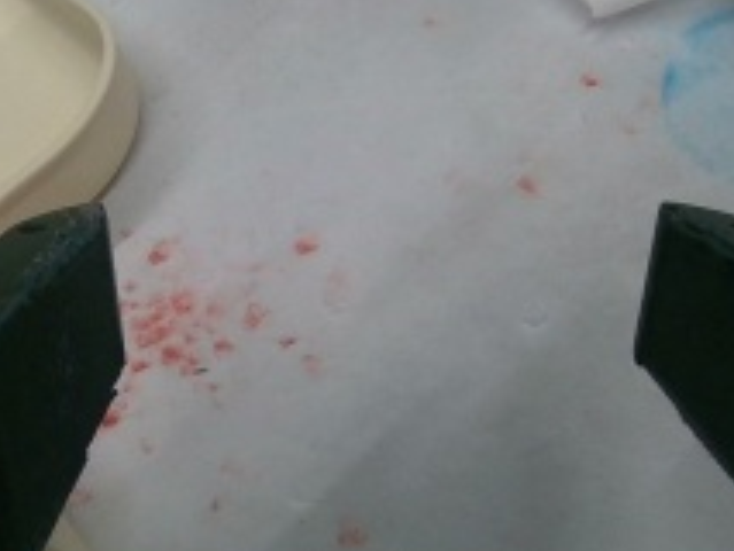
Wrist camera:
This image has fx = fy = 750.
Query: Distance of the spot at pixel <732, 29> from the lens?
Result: 160 millimeters
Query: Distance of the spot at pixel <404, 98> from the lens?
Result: 167 millimeters
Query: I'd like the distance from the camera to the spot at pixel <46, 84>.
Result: 193 millimeters
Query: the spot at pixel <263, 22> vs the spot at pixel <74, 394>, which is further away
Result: the spot at pixel <263, 22>
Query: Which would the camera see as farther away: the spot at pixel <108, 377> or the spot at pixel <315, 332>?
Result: the spot at pixel <315, 332>
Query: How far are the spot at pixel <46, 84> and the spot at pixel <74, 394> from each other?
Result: 130 millimeters
